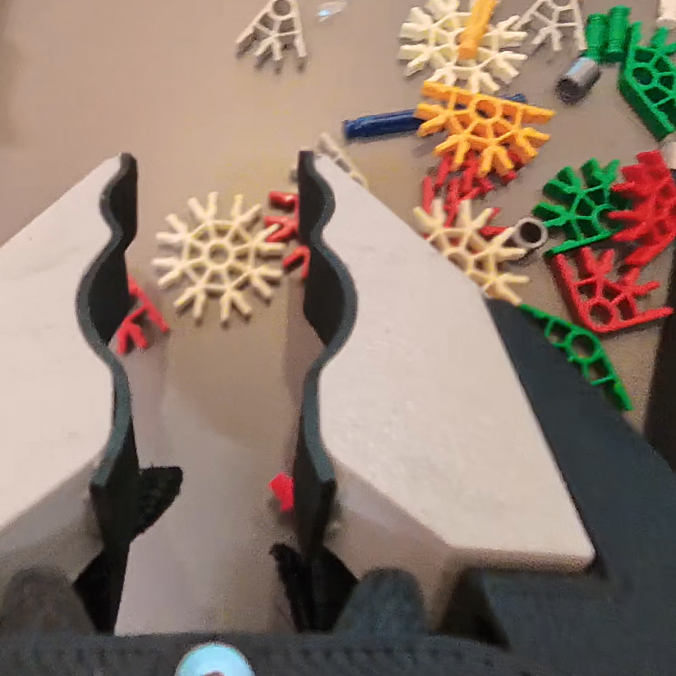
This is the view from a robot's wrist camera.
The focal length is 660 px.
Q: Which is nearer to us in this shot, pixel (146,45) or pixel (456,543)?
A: Pixel (456,543).
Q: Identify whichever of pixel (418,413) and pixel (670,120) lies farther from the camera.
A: Pixel (670,120).
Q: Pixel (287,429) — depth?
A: 188 mm.
